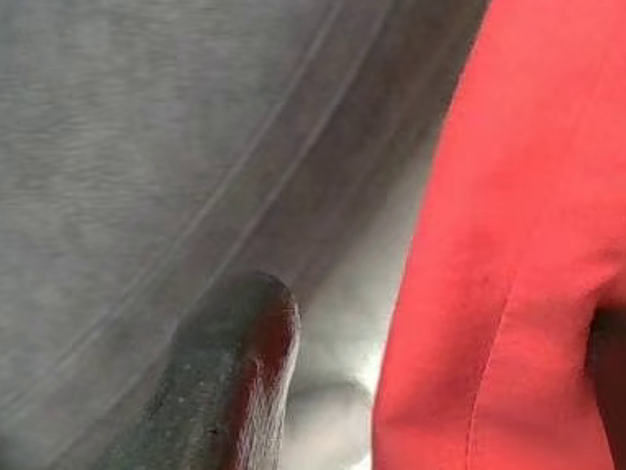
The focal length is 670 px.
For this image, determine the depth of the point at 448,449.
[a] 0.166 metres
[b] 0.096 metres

b

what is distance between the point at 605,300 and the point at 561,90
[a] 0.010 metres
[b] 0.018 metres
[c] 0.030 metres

c

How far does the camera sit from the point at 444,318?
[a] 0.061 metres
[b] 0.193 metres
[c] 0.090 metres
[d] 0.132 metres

c

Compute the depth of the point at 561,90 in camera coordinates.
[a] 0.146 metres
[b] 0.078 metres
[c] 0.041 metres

b

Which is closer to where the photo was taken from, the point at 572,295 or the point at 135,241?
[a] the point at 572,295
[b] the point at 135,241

a

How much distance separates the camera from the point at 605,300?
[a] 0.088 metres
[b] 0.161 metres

a

